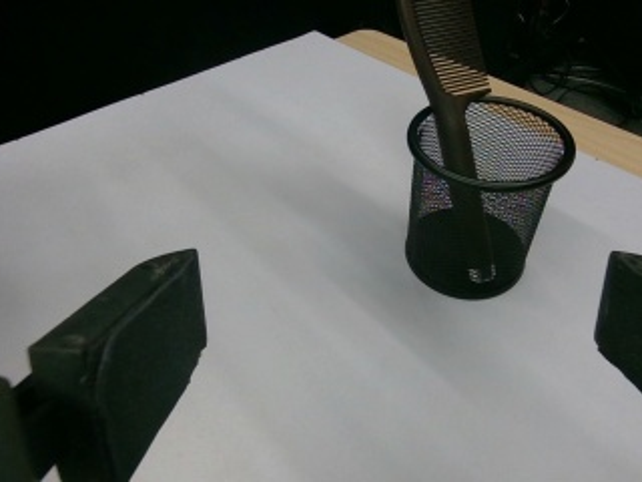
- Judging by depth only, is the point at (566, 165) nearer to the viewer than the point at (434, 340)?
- yes
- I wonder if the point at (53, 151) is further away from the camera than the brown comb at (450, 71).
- yes
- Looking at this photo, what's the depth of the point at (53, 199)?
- about 0.384 m
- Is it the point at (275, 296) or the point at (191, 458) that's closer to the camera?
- the point at (191, 458)
